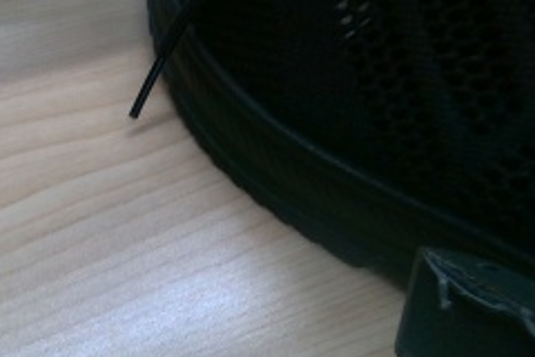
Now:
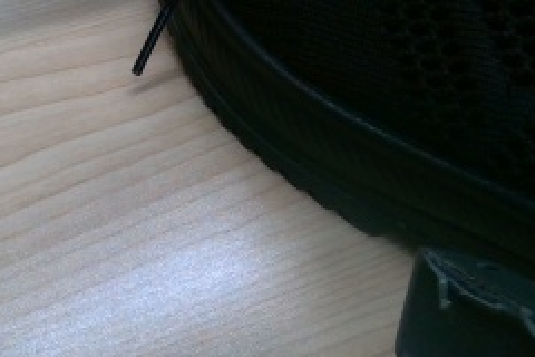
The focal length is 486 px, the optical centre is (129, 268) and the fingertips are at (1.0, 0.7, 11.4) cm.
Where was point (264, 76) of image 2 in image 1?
[250, 121]
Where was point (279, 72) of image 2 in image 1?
[264, 117]
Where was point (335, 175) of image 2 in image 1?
[318, 211]
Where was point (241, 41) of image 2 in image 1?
[229, 88]
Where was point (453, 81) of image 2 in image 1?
[418, 129]
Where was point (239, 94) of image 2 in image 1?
[229, 136]
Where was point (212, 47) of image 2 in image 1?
[203, 94]
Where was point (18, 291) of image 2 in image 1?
[23, 321]
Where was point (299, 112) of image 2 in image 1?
[284, 154]
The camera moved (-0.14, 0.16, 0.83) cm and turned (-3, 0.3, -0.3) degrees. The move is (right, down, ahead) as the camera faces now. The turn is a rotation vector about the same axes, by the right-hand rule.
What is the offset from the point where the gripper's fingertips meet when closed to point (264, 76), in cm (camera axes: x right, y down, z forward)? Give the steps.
Same point in image 1: (250, 121)
Lens distortion: small
Without the rotation = (250, 121) rotated by (3, -0.3, 0.3) degrees = (250, 94)
Disparity in y = 94 − 76 = 18 px
Pixels from centre = 94 − 268 = -174 px
Depth = (focal length × move down − pixels from centre × move ahead) ÷ disparity = (486 × 0.16 − (-174) × 0.83) ÷ 18 = (77.76 − (-144.42)) ÷ 18 = 222.18 ÷ 18 = 12.3 cm
Right of the camera = (x − centre x) × depth ÷ focal length = (264 − 129) × 12.3 ÷ 486 = 3.4 cm
Down from the camera = (y − centre y) × depth ÷ focal length = (76 − 268) × 12.3 ÷ 486 = -4.9 cm
Offset = (right, down, depth) − fingertips = (3.4, -4.9, 12.3) − (1.0, 0.7, 11.4) = (2.4, -5.6, 0.9) cm
Would closing now pinch that exact spot? no
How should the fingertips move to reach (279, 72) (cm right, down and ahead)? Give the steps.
Same point in image 1: (264, 117)
Lens distortion: small
Without the rotation = (264, 117) rotated by (3, -0.3, 0.3) degrees = (265, 90)
Disparity in y = 90 − 72 = 18 px
Pixels from centre = 90 − 268 = -178 px
Depth = (focal length × move down − pixels from centre × move ahead) ÷ disparity = (486 × 0.16 − (-178) × 0.83) ÷ 18 = (77.76 − (-147.74)) ÷ 18 = 225.5 ÷ 18 = 12.5 cm
Right of the camera = (x − centre x) × depth ÷ focal length = (279 − 129) × 12.5 ÷ 486 = 3.9 cm
Down from the camera = (y − centre y) × depth ÷ focal length = (72 − 268) × 12.5 ÷ 486 = -5.0 cm
Offset = (right, down, depth) − fingertips = (3.9, -5.0, 12.5) − (1.0, 0.7, 11.4) = (2.9, -5.7, 1.1) cm
Would closing now pinch that exact spot? no
